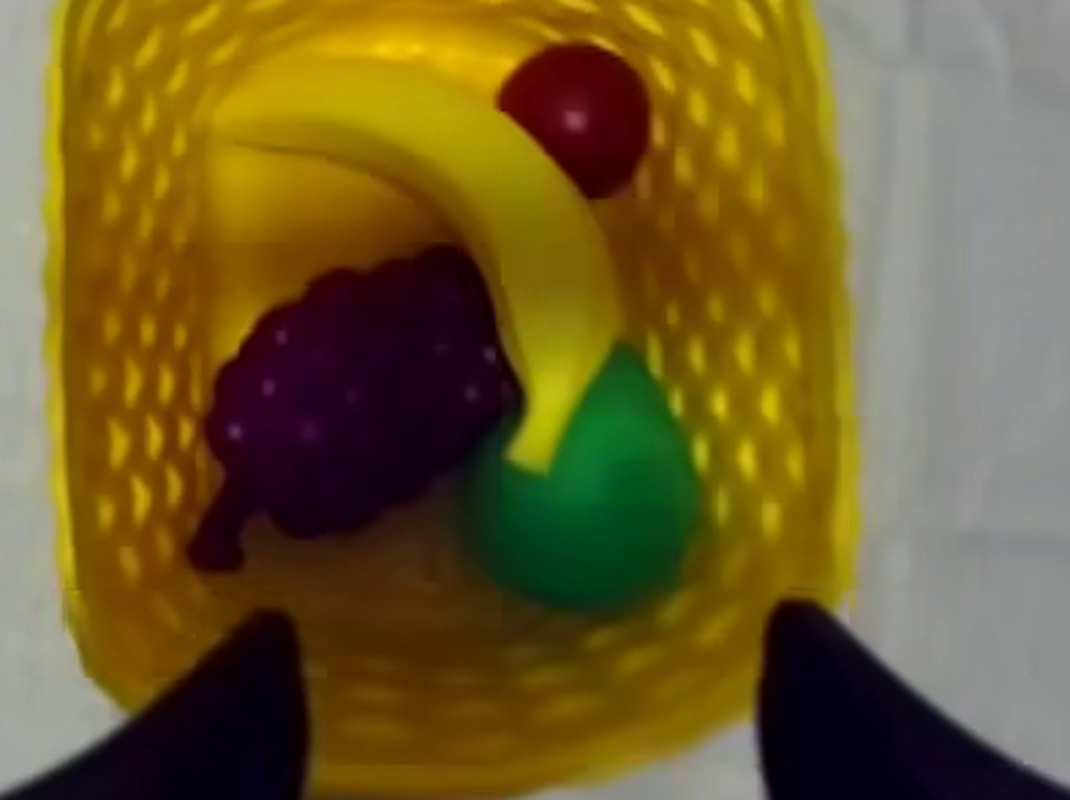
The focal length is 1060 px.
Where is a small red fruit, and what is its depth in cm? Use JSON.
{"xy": [575, 110], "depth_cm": 30.0}
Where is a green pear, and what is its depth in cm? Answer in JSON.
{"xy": [586, 507], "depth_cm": 27.3}
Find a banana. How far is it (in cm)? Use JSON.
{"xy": [475, 178], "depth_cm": 26.6}
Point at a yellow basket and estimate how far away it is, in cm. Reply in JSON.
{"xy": [107, 303], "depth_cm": 22.8}
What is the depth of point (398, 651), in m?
0.280
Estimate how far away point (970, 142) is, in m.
0.356
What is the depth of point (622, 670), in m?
0.256
